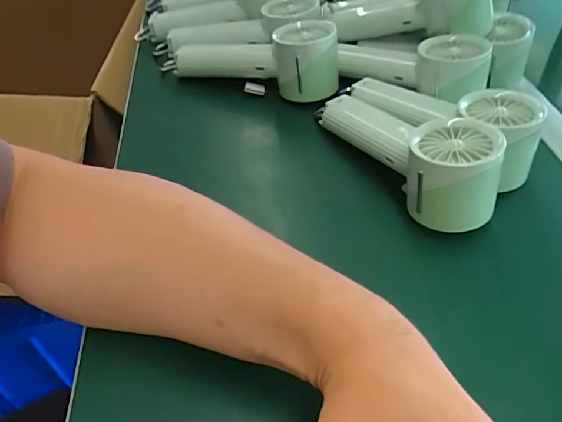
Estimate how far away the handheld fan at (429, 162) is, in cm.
37.8
